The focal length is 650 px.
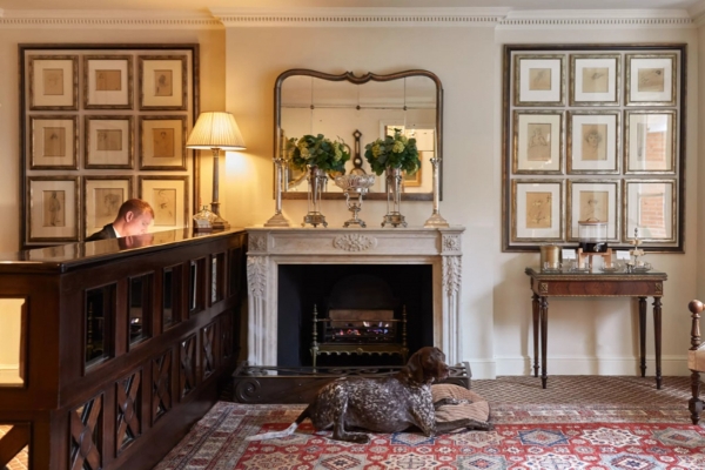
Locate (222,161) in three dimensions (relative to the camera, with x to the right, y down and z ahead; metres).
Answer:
(-0.98, -0.56, 4.95)

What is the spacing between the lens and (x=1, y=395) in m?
2.10

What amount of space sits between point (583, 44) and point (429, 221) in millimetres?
1808

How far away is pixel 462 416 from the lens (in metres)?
3.67

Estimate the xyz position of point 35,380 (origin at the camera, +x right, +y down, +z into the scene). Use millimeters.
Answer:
(-1026, 470, 2117)

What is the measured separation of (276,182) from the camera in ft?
15.2

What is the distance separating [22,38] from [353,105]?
8.36 feet

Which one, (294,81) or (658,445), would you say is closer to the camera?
(658,445)

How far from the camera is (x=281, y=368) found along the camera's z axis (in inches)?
169

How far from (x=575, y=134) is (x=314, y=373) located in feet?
8.57

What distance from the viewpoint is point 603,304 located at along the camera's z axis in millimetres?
4926

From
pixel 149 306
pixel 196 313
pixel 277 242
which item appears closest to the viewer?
pixel 149 306

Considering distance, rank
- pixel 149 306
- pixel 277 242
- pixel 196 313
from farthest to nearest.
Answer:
pixel 277 242, pixel 196 313, pixel 149 306

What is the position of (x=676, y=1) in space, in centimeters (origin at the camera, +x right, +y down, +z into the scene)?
(227, -164, 458)

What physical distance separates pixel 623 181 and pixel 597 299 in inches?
35.6

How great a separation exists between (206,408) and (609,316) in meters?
3.02

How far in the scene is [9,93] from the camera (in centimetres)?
495

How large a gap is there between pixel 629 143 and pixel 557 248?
3.34 ft

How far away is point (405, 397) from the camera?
348 centimetres

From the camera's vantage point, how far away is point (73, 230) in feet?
16.3

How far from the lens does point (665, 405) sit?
4.09 metres

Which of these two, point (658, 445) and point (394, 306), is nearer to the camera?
point (658, 445)
